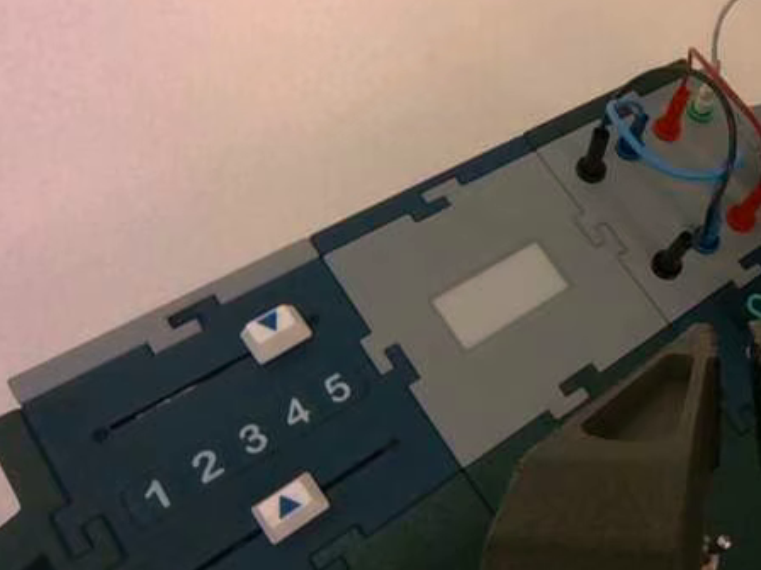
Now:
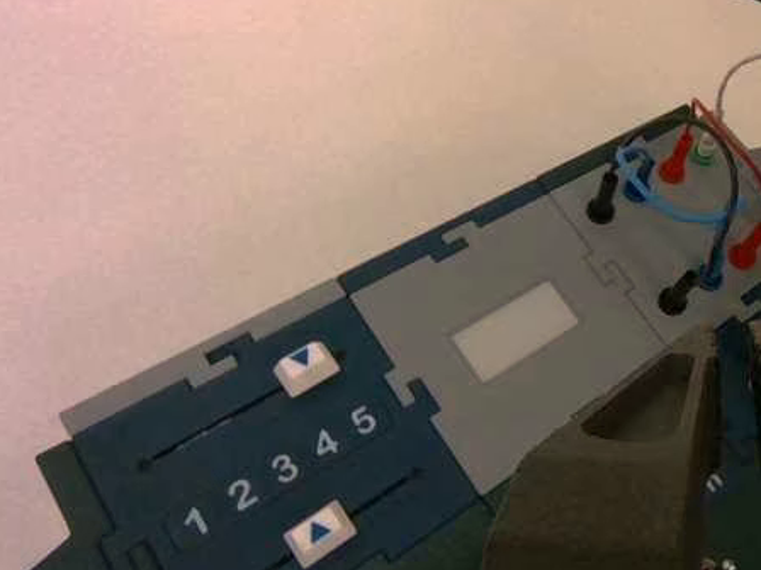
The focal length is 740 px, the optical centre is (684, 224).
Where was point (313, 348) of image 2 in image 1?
[283, 312]
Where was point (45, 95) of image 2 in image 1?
[0, 44]
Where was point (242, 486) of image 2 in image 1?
[206, 457]
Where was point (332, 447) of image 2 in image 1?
[303, 416]
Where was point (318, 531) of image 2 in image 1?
[287, 505]
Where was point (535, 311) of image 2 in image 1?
[522, 274]
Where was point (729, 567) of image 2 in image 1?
[725, 543]
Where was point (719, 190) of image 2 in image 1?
[717, 148]
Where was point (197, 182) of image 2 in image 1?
[167, 138]
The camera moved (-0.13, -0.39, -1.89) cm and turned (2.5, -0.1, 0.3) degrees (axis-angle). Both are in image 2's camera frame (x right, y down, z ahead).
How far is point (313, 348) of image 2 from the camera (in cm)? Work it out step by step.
Same point in image 1: (283, 312)
Lens distortion: small
Corrected for the turn = (283, 312) rotated by (-2.5, 0.1, -0.3) degrees = (283, 347)
Parallax in x = 283 − 313 = -30 px
Pixels from centre = 283 − 684 = -401 px
Depth = (focal length × move right − pixels from centre × move ahead) ÷ parallax = (740 × (-0.13) − (-401) × (-1.89)) ÷ (-30) = (-96.2 − 757.89) ÷ (-30) = -854.09 ÷ (-30) = 28.5 cm
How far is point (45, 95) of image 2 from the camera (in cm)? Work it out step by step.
Same point in image 1: (0, 44)
Lens distortion: too large to triangulate
Depth by eye ≈ 39.5 cm
